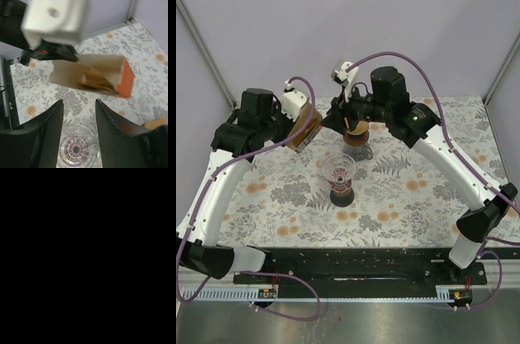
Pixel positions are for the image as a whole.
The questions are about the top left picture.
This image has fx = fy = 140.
<question>Quick one: the box @ (89, 73) or the surface at (129, 42), which is farther out from the camera?</question>
<answer>the surface at (129, 42)</answer>
<question>How far is the surface at (107, 80) from me, looking through this camera?</question>
<answer>23.8 centimetres</answer>
<question>Depth check: which is nearer the camera, the surface at (44, 158) or the surface at (67, 101)?</question>
<answer>the surface at (44, 158)</answer>
<question>Which of these is closer to the viewer: the surface at (75, 78) or the surface at (152, 21)?</question>
<answer>the surface at (75, 78)</answer>
<question>Quick check: how far is the surface at (44, 158) from the box @ (89, 73)?</question>
<answer>21.7 centimetres</answer>
<question>Camera-to-surface at (106, 16) range?</question>
<answer>72.9 centimetres</answer>
